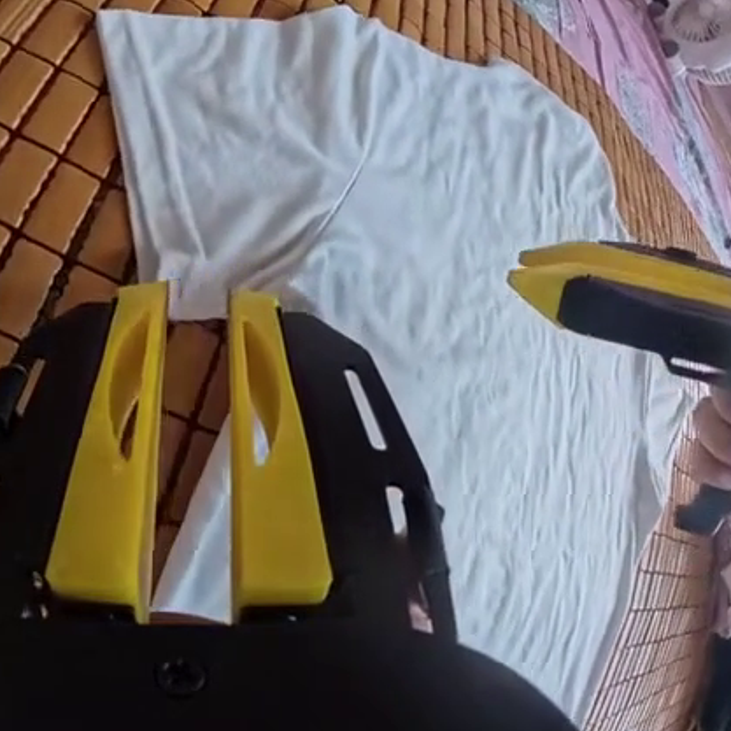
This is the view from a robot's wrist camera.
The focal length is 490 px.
- In the actual world, the surface at (x=454, y=384) is how far from the surface at (x=397, y=304)? Answer in meters.
- I'd say 0.065 m.
- Work out how far the surface at (x=454, y=384) is from the camera's viewpoint. Answer in meters.
- 0.314 m, roughly.
- Can you measure the surface at (x=274, y=281) to the surface at (x=474, y=581)? Answer in meters.
- Best guess: 0.230 m.
- How far off is the surface at (x=274, y=281) from whoever took this picture? Answer in meters.
- Looks like 0.235 m.
- The surface at (x=575, y=386) further away than the surface at (x=397, y=304)?
- yes
- In this picture, how far from the camera is the surface at (x=384, y=340)? Answer in meters.
- Somewhere near 0.278 m.
- The surface at (x=474, y=581) — depth? Answer in meters.
- Looks like 0.316 m.
- At what distance from the camera does the surface at (x=398, y=0) appear? Answer in meters.
- Around 0.339 m.
